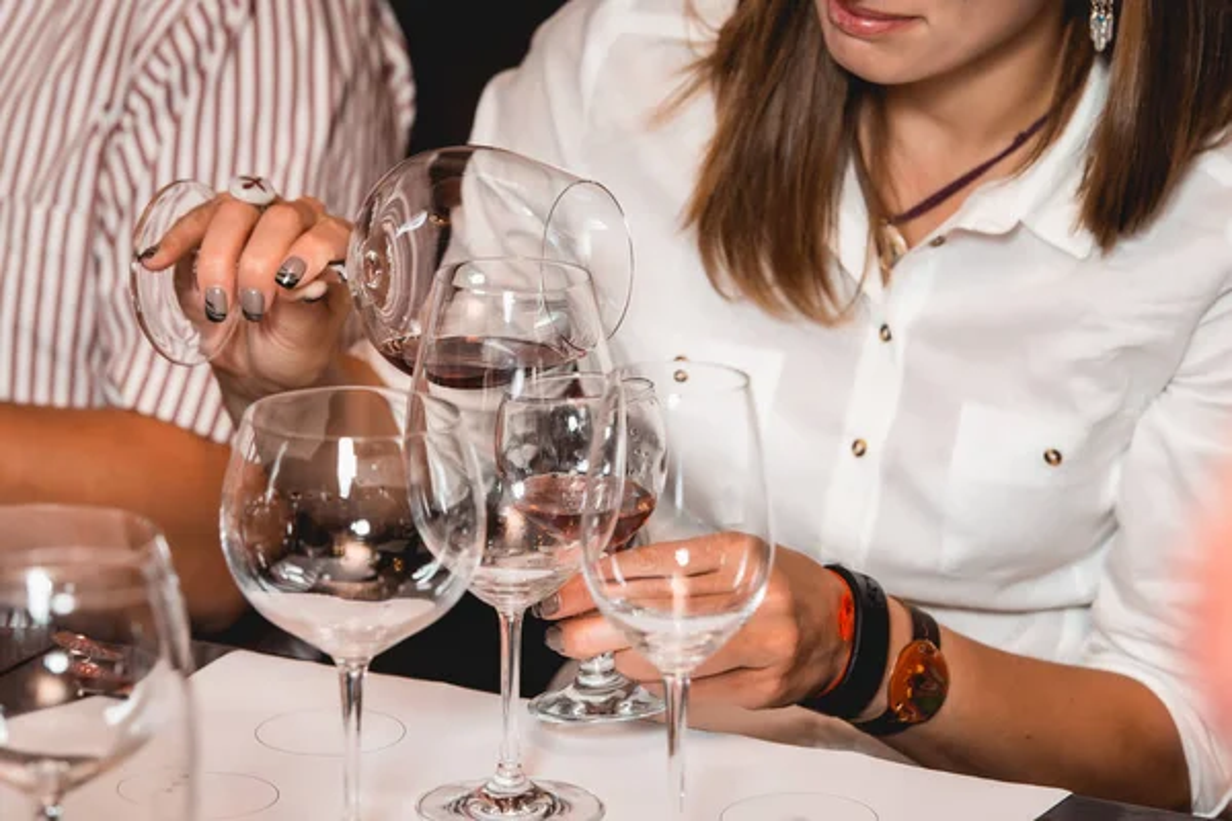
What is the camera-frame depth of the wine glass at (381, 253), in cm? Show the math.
Opposite edges: (131, 297), (628, 234)
Physical size across the view ≈ 22.8 cm
Size in the image = √((628 - 131)² + (297 - 234)²) = 501 px
Focal length ≈ 3230 px
Depth = focal length · physical size / size in the image = 3230 · 22.8 / 501 = 147.0 cm
